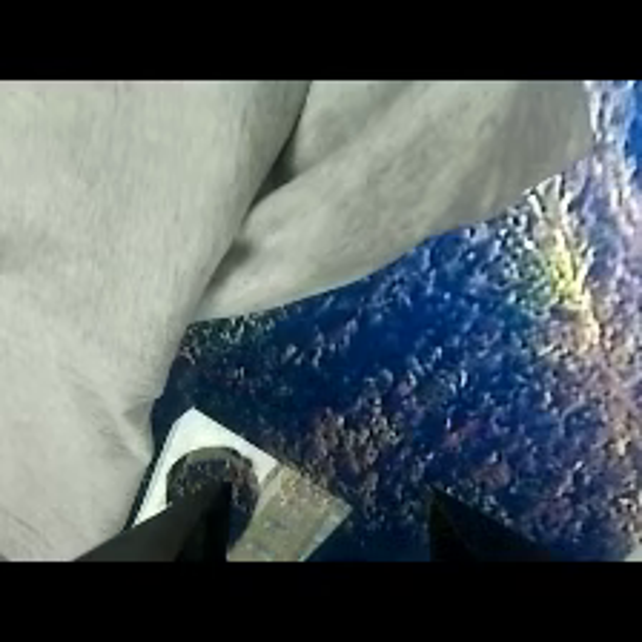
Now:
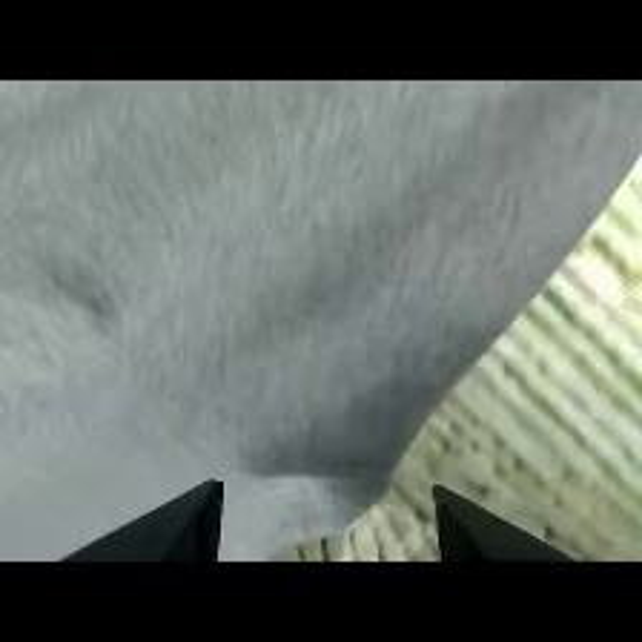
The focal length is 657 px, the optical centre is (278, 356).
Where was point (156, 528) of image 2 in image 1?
on the gripper
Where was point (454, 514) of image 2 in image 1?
on the gripper
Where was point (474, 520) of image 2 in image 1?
on the gripper
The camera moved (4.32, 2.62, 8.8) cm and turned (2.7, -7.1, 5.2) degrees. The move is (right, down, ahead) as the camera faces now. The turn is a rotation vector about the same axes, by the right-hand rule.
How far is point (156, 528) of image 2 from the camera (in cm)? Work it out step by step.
Same point in image 1: it moves with the camera, so can't triangulate
Depth ≈ 12.9 cm
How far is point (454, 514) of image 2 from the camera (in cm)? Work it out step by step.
Same point in image 1: it moves with the camera, so can't triangulate
Depth ≈ 14.2 cm
